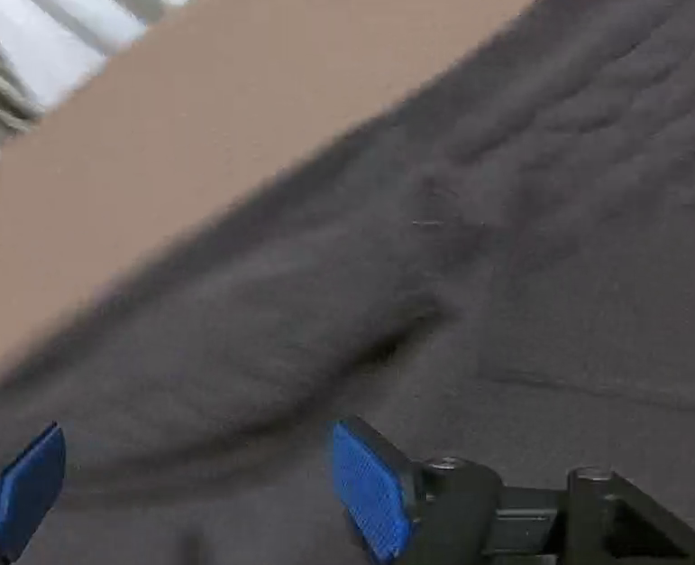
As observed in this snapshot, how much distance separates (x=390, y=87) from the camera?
0.320 m

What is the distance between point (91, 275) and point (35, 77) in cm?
84.0

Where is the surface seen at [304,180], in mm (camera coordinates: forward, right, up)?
(307, -19, 47)

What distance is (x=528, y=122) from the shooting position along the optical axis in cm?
24.9

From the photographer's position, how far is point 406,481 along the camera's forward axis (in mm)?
96

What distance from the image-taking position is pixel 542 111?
248 mm

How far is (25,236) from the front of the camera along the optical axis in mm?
557

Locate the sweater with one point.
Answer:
(610, 288)

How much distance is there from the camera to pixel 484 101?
0.269 m

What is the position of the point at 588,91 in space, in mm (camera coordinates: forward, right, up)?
(239, 95, 72)

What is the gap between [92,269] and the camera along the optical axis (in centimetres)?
41.3

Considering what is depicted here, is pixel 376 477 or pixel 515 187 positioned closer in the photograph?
pixel 376 477

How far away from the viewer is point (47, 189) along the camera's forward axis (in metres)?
0.600

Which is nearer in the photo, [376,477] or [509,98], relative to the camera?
[376,477]

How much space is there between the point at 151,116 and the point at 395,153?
30.7cm

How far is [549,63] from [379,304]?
0.401ft

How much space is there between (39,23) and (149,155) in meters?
0.726
